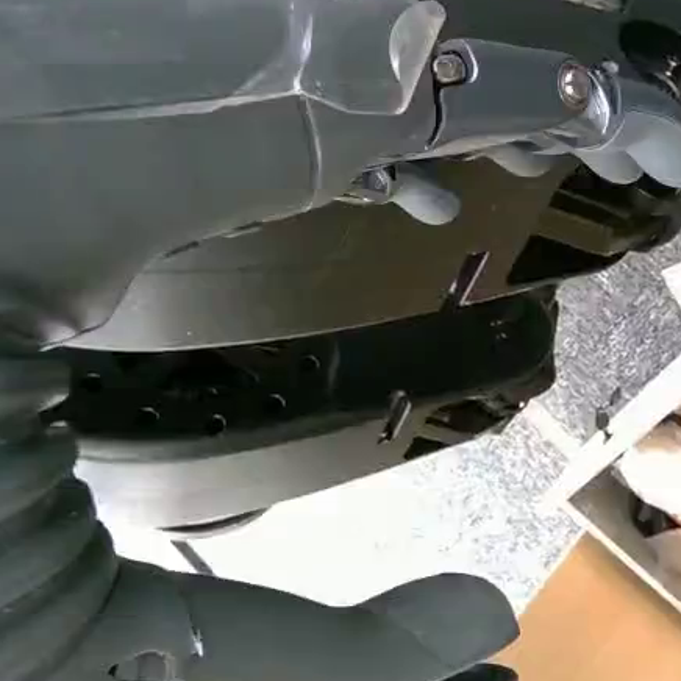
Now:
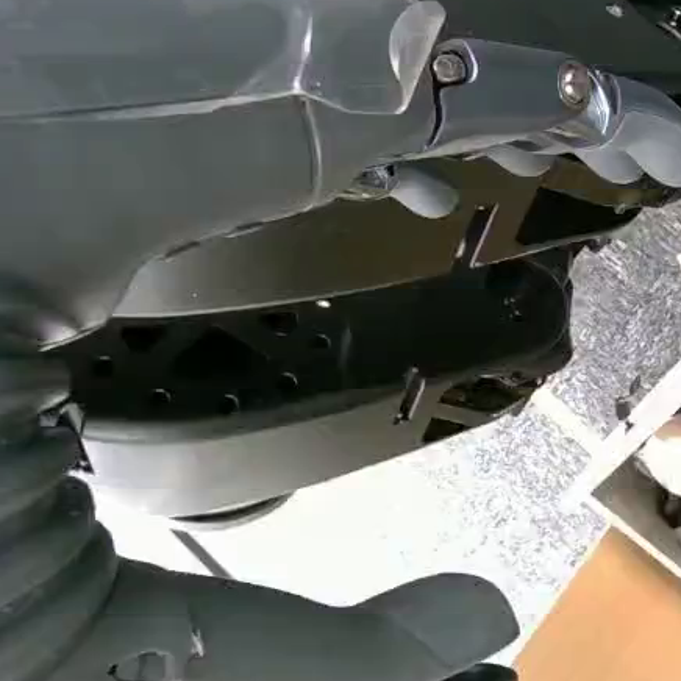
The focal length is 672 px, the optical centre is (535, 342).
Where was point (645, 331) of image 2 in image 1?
[628, 342]
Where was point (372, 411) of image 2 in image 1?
[357, 431]
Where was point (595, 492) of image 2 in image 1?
[572, 497]
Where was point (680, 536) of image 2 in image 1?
[652, 545]
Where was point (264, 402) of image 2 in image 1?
[251, 422]
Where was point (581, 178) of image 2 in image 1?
[572, 227]
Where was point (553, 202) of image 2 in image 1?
[544, 248]
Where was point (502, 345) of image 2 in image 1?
[487, 369]
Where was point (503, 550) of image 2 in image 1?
[478, 548]
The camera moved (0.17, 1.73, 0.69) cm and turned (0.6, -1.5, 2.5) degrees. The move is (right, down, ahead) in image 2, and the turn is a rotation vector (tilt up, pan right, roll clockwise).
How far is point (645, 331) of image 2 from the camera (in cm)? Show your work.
In image 1: (628, 342)
Lens distortion: small
With the camera's turn undone = (628, 342) rotated by (-0.6, 1.5, -2.5) degrees = (646, 345)
Shift in y = 345 - 331 = 14 px
Pixels from centre = 345 - 342 = 3 px
Depth = (focal length · move down - pixels from centre · move ahead) / shift = (672 · 1.73 - 3 · 0.69) / 14 = (1162.56 - 2.07) / 14 = 1160.49 / 14 = 82.9 cm
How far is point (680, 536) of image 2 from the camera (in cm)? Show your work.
In image 1: (652, 545)
Lens distortion: small
With the camera's turn undone = (652, 545) rotated by (-0.6, 1.5, -2.5) degrees = (680, 548)
Shift in y = 548 - 536 = 12 px
Pixels from centre = 548 - 342 = 206 px
Depth = (focal length · move down - pixels from centre · move ahead) / shift = (672 · 1.73 - 206 · 0.69) / 12 = (1162.56 - 142.14) / 12 = 1020.42 / 12 = 85.0 cm
